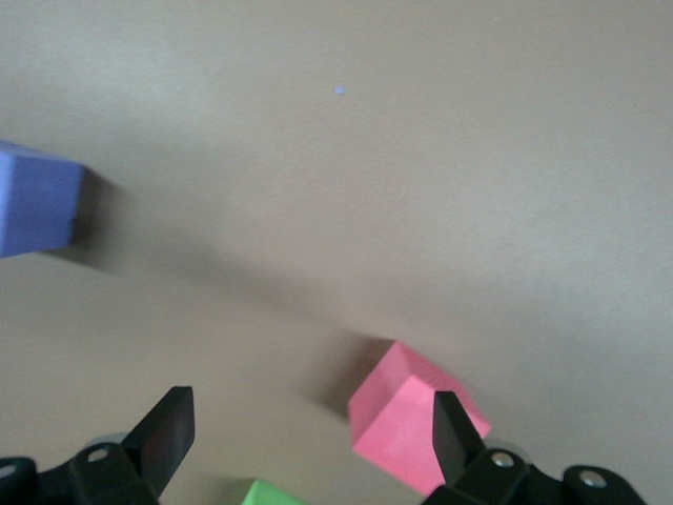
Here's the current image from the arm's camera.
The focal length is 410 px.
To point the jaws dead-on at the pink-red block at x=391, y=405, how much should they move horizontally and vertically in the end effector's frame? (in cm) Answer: 4.1 right, 3.1 down
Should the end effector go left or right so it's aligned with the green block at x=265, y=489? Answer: left
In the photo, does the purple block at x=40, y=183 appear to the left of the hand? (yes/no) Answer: yes
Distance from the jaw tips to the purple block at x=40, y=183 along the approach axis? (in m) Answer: 0.085
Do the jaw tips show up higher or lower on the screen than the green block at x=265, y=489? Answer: higher
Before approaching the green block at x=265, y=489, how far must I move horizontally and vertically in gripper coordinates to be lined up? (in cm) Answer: 4.6 left, 12.5 down
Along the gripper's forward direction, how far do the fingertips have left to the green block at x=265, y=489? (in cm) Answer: 13.0
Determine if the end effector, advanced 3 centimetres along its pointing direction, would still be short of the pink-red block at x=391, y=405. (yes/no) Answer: yes
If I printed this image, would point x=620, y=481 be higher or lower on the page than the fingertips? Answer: lower
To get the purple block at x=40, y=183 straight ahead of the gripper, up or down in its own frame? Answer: up
